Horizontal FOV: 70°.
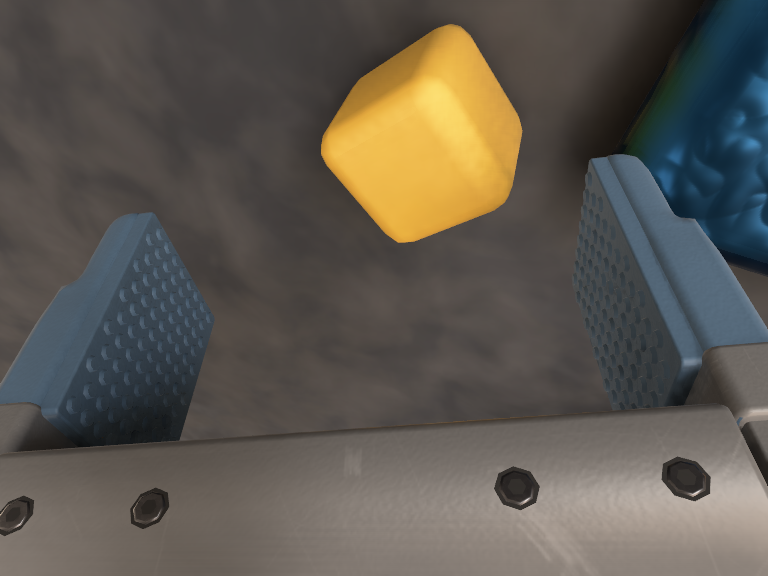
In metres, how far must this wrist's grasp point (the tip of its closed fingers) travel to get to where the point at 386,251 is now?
0.110

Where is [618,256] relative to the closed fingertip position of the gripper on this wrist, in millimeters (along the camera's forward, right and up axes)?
(-33, 44, -4)

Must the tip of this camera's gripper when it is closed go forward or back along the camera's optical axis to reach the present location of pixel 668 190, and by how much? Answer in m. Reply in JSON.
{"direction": "forward", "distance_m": 0.019}

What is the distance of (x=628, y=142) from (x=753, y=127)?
0.100ft

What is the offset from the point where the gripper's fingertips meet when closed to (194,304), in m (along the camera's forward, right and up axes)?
(0.007, -0.046, -0.013)

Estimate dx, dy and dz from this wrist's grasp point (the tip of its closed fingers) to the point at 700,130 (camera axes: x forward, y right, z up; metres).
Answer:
(0.006, 0.082, 0.030)

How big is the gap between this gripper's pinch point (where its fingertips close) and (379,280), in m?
0.125

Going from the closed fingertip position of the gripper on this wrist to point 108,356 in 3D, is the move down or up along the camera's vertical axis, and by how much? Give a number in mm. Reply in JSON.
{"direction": "down", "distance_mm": 22}

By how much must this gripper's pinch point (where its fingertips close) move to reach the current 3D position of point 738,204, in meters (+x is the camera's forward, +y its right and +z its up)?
(0.017, 0.098, 0.013)

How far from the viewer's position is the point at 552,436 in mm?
64

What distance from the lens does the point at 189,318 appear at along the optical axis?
0.437 feet

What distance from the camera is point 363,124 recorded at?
0.479ft

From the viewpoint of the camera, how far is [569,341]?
252 millimetres

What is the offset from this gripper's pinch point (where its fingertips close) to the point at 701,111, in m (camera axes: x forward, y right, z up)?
(0.003, 0.080, 0.034)

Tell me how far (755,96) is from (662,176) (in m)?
0.028

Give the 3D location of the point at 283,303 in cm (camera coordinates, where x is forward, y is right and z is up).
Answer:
(29.0, -5.3, -0.8)

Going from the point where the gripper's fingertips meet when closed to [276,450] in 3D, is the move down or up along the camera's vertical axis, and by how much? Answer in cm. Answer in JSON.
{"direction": "down", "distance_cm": 3.0}

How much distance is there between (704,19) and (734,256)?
69 millimetres

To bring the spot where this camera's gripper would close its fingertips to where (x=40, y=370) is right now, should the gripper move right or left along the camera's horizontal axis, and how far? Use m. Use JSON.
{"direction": "left", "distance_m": 0.056}

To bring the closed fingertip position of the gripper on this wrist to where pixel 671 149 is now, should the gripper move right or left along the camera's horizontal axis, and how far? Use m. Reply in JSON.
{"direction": "right", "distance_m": 0.078}
